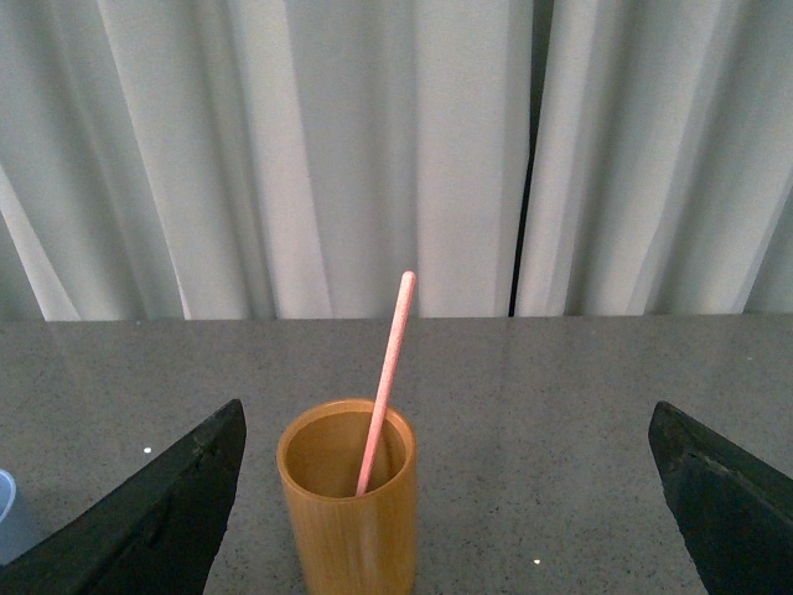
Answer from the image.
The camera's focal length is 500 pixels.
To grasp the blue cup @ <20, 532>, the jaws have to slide left.
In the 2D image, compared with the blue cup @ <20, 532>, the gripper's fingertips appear higher.
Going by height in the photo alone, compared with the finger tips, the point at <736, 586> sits lower.
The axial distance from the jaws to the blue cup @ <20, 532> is 12 cm.
